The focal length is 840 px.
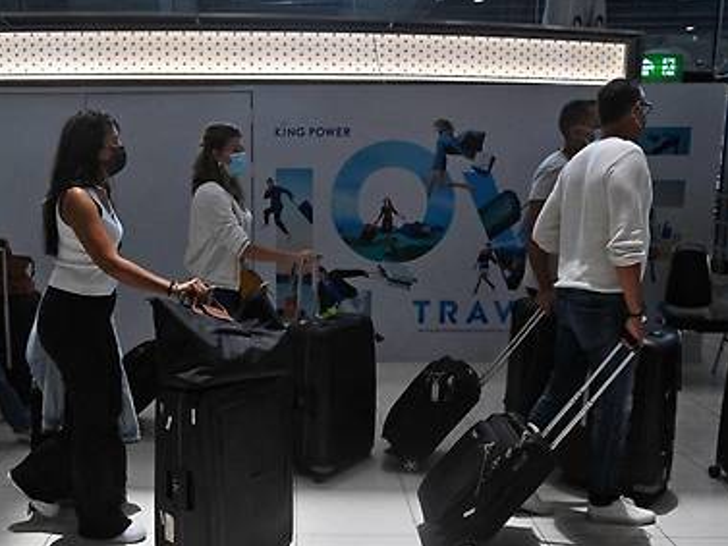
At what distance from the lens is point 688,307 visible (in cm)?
594

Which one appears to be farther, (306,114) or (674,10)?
(674,10)

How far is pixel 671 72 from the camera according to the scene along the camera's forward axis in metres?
7.06

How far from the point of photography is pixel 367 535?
127 inches

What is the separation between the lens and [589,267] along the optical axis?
10.7ft

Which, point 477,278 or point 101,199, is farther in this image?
point 477,278

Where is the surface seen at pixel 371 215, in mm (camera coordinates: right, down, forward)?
(46, -399, 5894)

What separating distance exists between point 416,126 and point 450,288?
116 cm

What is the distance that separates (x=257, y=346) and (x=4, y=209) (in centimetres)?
378

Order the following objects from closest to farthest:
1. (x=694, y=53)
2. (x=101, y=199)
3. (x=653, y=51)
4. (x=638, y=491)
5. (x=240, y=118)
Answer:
(x=101, y=199)
(x=638, y=491)
(x=240, y=118)
(x=653, y=51)
(x=694, y=53)

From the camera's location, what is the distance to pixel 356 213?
231 inches

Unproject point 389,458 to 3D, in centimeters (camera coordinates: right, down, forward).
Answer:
(12, 92, 415)

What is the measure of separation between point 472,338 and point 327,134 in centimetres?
178

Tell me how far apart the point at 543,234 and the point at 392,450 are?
1.28 meters

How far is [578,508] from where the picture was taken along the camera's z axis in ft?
11.9

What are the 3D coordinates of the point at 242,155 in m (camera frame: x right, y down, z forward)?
(-0.56, -0.54, 3.83)

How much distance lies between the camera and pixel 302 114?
5.73m

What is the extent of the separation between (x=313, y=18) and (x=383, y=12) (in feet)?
12.1

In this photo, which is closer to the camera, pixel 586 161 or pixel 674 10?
pixel 586 161

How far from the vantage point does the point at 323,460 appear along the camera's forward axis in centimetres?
380

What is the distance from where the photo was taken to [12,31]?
17.6 feet

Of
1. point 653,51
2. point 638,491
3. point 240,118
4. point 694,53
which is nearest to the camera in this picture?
point 638,491

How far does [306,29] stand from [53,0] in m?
4.53
